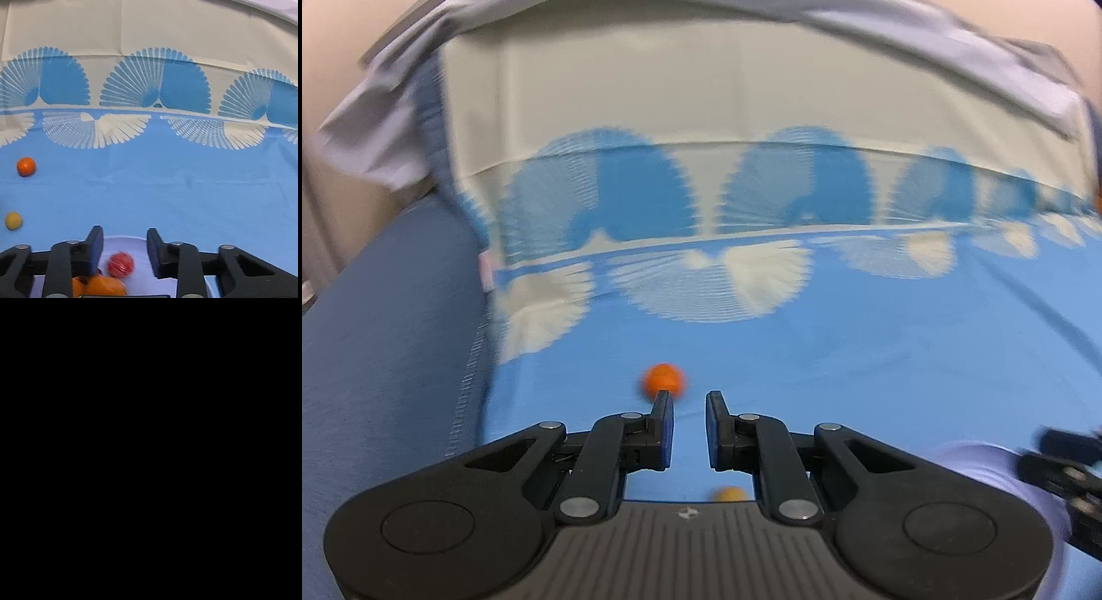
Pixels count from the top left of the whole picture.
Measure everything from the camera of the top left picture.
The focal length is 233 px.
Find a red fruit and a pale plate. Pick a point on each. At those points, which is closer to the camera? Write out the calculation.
Red fruit: pixel (120, 265), depth: about 24.1 cm
Pale plate: pixel (124, 241), depth: about 27.1 cm
Comparison: 24.1 < 27.1
Closer: red fruit
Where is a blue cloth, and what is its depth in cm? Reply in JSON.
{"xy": [189, 194], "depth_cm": 36.0}
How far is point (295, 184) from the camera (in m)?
0.354
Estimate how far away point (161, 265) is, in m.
0.098
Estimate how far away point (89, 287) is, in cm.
21.5
